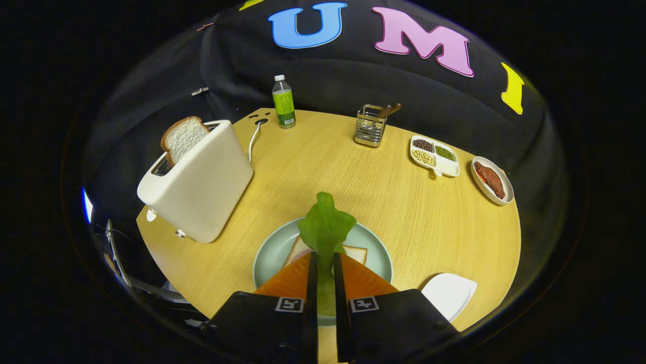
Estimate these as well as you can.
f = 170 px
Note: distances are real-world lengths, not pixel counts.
Query: What distance is there between the spot at pixel (437, 240) and the spot at pixel (281, 125)?
Result: 579 mm
Query: Distance of the spot at pixel (405, 172) from the lens?
Result: 374 mm
Query: Say the depth of the spot at pixel (426, 164).
Result: 369 mm
Query: What's the depth of the spot at pixel (427, 230) in this frame?
Result: 267 mm
Query: Please tell me the depth of the spot at pixel (260, 142) as seen from the camera.
Result: 482 mm
